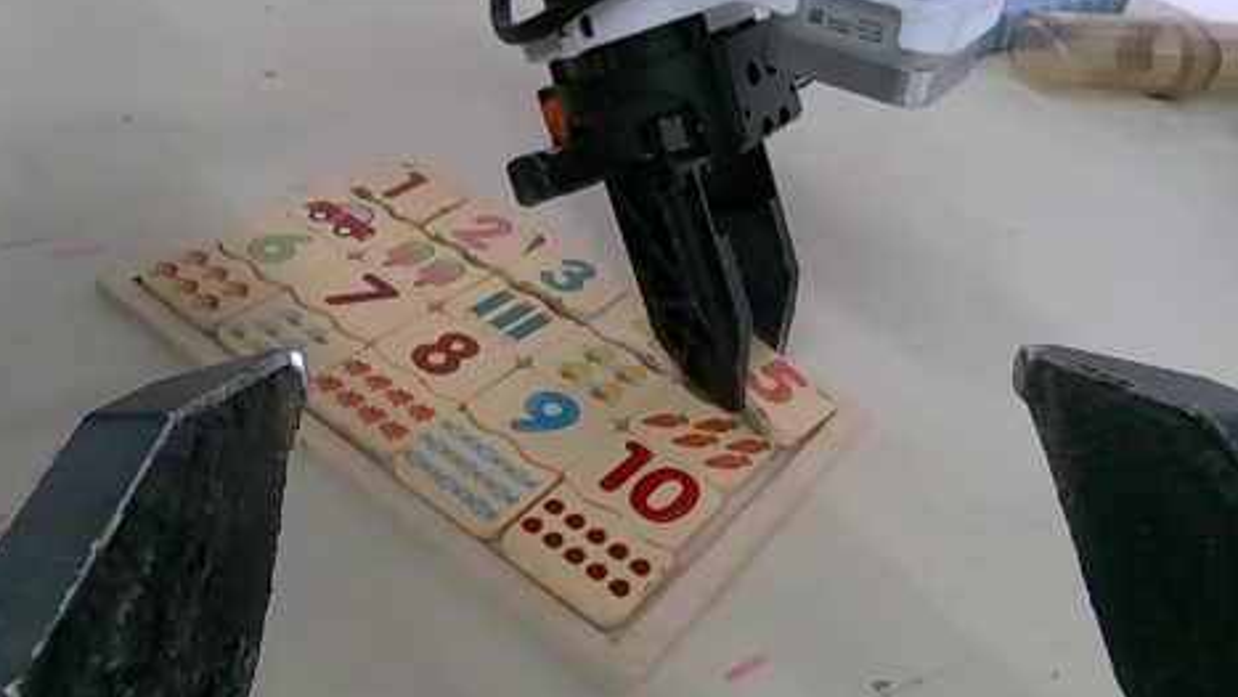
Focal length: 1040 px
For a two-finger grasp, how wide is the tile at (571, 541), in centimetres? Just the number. 3.5
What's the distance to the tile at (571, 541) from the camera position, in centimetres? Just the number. 25.2
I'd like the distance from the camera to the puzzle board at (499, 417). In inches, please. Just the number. 11.2
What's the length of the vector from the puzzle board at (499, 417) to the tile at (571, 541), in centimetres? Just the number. 4.6
